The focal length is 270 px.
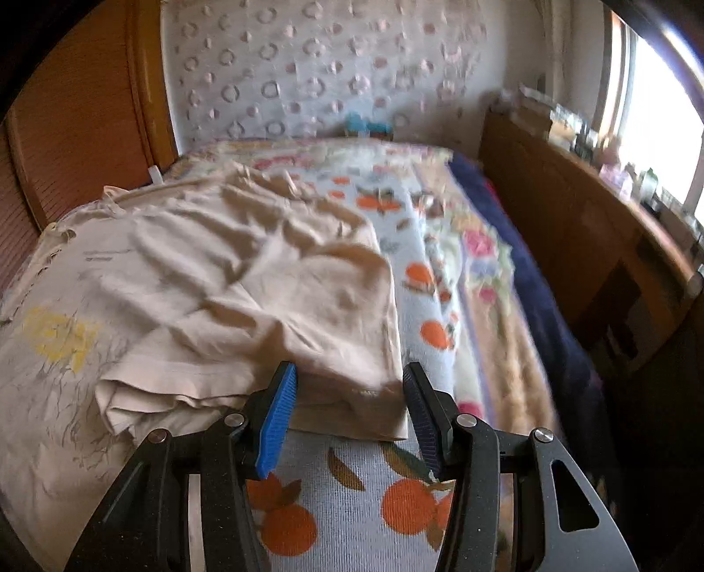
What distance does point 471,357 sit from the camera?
0.471 meters

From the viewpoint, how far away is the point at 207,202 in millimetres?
263

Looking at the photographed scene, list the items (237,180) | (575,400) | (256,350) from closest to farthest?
(256,350) < (237,180) < (575,400)

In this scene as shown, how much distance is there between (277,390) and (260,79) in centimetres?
215.5

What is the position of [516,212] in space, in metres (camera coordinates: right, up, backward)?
(0.960, 0.516, -1.324)

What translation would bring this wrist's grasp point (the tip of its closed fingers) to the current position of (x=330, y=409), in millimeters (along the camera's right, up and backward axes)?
(-12, -22, -10)

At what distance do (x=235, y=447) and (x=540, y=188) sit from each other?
5.151 ft

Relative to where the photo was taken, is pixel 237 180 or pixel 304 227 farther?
pixel 237 180

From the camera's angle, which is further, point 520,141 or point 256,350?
point 520,141

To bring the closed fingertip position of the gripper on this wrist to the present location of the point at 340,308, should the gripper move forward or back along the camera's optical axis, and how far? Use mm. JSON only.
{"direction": "forward", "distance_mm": 35}

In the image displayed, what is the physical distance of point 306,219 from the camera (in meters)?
0.234

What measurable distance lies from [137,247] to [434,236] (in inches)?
24.77

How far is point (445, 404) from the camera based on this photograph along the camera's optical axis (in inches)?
3.27

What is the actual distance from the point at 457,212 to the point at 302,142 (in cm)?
87.8

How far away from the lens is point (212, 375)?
0.132m

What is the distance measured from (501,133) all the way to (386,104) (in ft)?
2.677

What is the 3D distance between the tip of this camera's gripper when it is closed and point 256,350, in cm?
5.5

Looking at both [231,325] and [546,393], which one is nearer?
[231,325]

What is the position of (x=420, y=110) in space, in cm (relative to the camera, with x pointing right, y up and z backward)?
(49.1, 135.6, -156.4)

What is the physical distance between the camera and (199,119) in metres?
1.566

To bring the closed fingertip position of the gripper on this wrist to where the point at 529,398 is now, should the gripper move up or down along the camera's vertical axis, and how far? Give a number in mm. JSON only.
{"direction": "down", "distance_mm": 144}

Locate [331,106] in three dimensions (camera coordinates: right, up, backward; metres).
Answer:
(-0.139, 1.385, -1.594)

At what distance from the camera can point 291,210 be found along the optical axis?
0.789 feet

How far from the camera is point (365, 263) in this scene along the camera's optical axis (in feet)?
0.634

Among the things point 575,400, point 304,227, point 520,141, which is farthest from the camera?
point 520,141

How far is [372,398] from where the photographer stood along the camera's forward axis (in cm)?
12.5

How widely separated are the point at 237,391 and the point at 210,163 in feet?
4.136
